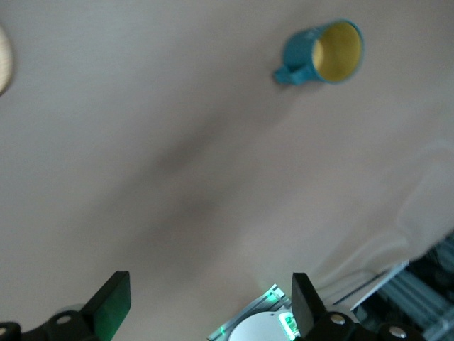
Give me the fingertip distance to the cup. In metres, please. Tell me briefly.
0.401m in a straight line.
